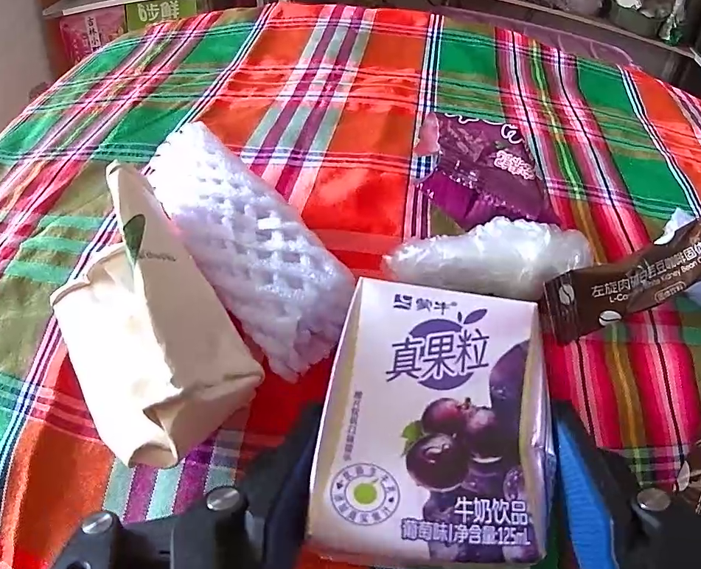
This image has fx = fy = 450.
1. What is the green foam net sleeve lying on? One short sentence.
The foam net sleeve is white, not green, and it lies on a plaid cloth.
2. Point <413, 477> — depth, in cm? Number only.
8.9
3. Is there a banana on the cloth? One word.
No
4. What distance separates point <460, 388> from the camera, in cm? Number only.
10.2
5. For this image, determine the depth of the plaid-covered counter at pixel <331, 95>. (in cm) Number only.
25.3
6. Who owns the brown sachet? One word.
Unknown
